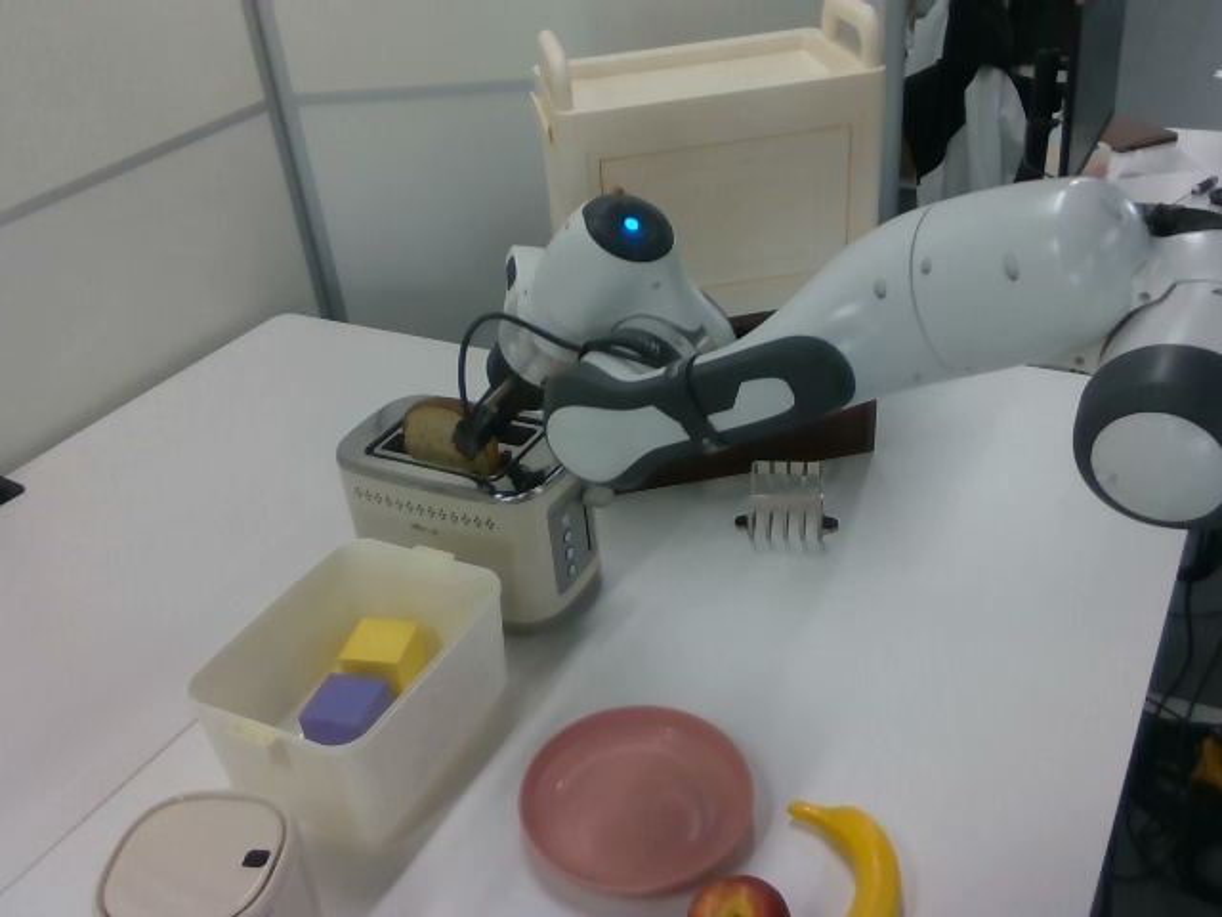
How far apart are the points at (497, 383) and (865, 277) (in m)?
0.40
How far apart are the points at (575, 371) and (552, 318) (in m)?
0.08
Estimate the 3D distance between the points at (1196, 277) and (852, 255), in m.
0.19
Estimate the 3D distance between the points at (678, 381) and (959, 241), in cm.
20.1
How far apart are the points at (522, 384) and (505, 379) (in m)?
0.02
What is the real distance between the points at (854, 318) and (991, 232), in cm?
9.5
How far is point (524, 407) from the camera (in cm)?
102.4
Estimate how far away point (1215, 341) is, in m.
0.59
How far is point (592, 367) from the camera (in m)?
0.84
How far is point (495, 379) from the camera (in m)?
1.01
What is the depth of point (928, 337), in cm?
69.2
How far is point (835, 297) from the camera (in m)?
0.72
